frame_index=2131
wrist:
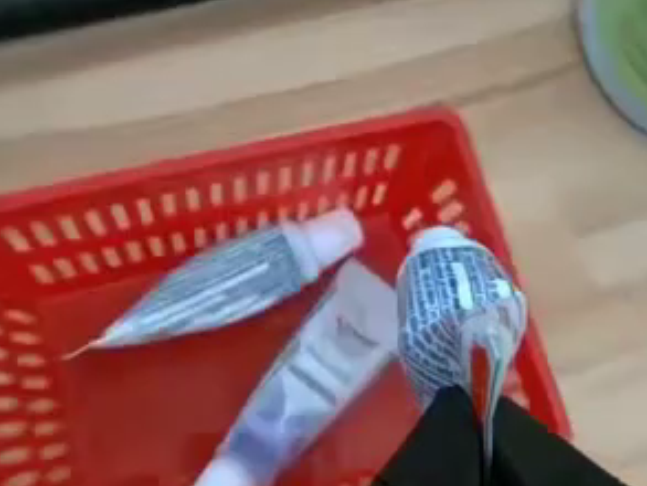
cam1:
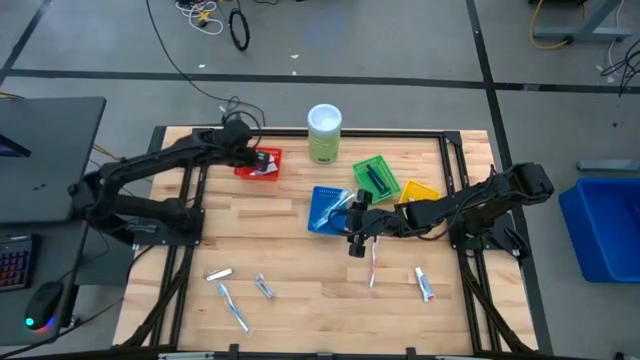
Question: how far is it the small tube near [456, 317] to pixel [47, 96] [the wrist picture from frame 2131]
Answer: 207 millimetres.

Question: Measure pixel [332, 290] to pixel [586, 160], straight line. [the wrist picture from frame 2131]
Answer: 121 millimetres.

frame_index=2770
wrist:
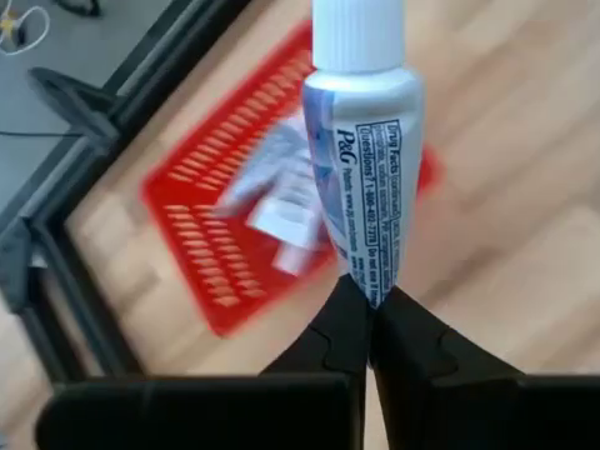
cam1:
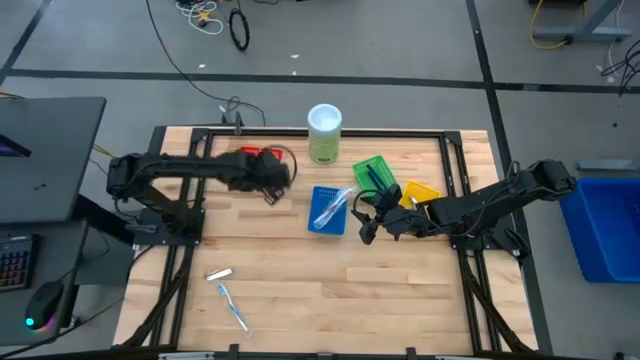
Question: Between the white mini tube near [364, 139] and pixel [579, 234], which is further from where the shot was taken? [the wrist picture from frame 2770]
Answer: Pixel [579, 234].

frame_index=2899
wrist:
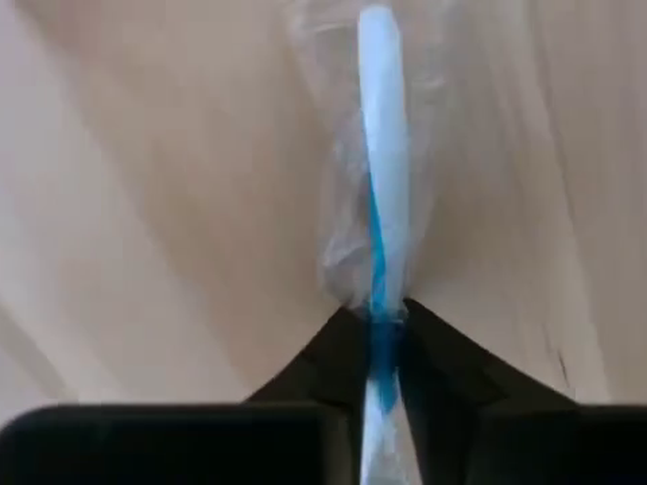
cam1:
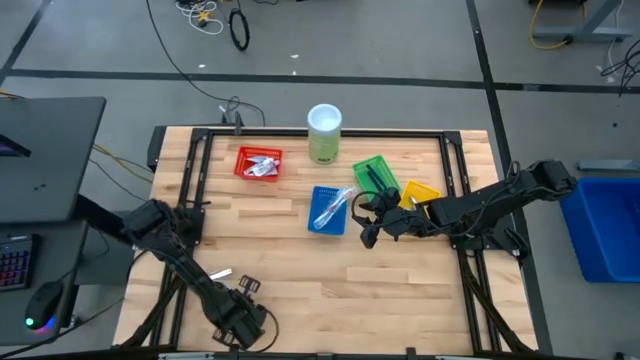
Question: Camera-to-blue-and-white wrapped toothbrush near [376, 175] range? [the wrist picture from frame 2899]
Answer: 100 millimetres.

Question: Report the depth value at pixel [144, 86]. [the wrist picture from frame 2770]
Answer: 320 millimetres.

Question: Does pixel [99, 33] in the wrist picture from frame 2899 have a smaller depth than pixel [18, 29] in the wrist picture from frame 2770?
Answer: Yes.

